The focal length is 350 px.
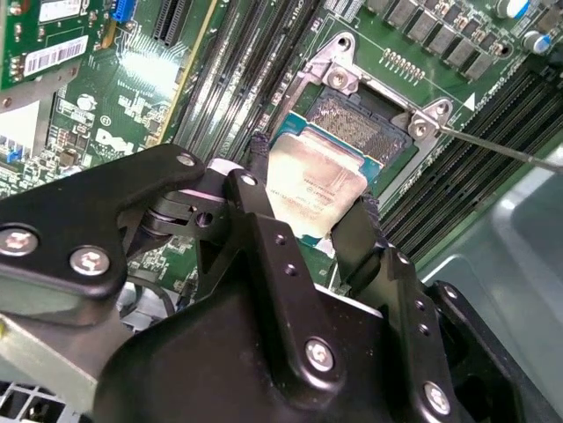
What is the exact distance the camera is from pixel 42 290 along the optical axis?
0.179ft

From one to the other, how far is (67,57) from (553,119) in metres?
0.205

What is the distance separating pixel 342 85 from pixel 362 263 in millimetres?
77

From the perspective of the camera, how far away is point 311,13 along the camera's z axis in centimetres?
14.2

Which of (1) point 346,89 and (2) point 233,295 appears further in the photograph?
(1) point 346,89

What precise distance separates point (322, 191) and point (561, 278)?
10.9cm

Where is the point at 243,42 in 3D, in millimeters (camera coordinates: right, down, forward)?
(-16, -71, 148)

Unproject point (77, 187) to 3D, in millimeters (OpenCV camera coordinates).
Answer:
(-43, -5, 74)

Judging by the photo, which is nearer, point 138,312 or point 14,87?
point 14,87

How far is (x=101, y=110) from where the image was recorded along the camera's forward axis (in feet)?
0.559

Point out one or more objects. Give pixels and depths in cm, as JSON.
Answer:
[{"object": "thin locking lever", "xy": [500, 149], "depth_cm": 12.8}, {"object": "cpu", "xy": [325, 167], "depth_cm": 14.1}]

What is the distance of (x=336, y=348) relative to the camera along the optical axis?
0.065 m

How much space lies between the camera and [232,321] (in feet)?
0.221

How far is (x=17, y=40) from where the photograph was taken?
0.092 meters

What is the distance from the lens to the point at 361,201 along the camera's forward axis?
0.148m

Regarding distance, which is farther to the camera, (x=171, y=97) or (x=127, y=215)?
(x=171, y=97)

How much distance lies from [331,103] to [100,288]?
0.429 feet

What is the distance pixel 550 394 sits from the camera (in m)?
0.132
